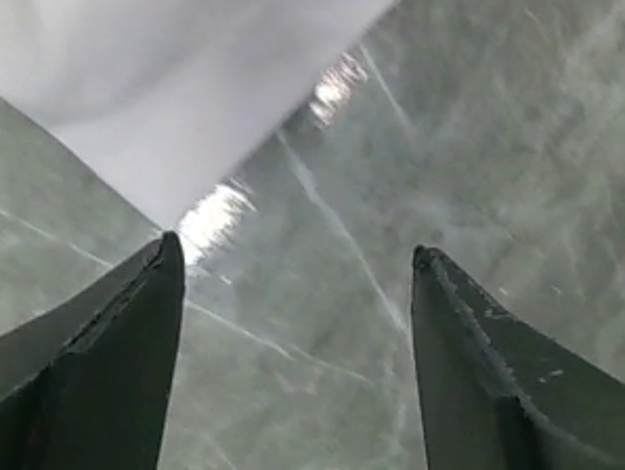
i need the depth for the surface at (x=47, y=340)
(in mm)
Around 98mm.
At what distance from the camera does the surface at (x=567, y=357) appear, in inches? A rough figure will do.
Its depth is about 4in.
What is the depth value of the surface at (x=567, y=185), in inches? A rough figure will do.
It's 9in away.
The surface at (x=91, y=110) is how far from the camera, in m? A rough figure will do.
About 0.20m.
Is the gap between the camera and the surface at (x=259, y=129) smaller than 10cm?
Nope
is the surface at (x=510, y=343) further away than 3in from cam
Yep
